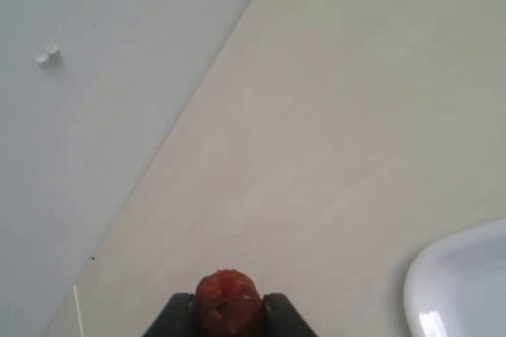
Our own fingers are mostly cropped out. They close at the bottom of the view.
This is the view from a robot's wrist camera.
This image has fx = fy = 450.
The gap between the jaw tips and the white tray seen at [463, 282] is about 12.6 cm.
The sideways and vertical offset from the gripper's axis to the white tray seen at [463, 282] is 10.2 cm to the right and 2.9 cm down.
